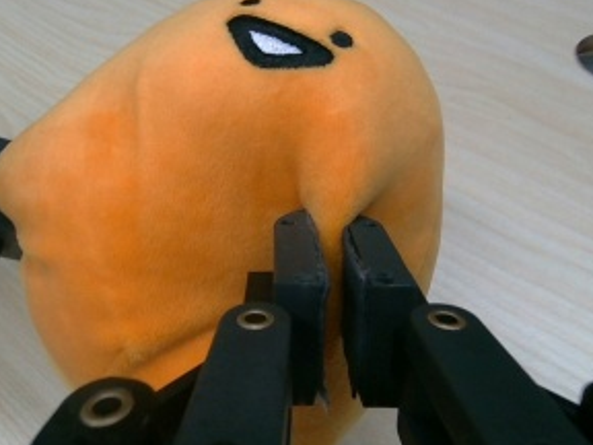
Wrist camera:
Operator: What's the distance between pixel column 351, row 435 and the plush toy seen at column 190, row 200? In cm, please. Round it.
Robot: 14 cm
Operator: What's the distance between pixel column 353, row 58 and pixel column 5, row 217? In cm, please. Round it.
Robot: 10 cm
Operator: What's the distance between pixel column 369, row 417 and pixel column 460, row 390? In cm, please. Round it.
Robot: 15 cm
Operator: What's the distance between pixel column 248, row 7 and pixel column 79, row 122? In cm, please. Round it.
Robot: 5 cm
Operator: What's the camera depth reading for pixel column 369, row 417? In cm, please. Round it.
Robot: 19 cm
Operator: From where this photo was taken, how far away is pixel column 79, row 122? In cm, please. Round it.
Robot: 10 cm
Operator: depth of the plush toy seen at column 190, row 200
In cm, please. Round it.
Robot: 9 cm
